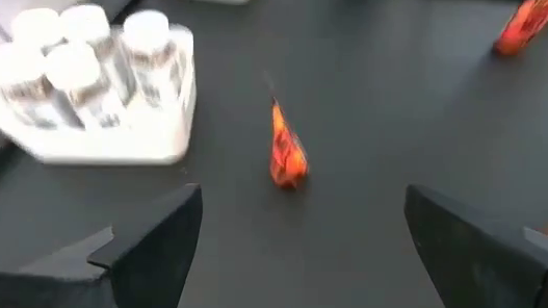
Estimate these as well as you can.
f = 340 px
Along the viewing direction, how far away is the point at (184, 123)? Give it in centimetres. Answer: Around 35.7 centimetres
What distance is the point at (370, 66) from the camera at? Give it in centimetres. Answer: Around 47.9 centimetres
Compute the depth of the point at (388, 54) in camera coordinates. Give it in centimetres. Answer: Around 49.4 centimetres
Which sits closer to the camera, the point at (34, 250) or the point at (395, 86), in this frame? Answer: The point at (34, 250)
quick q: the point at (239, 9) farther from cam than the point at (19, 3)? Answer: No
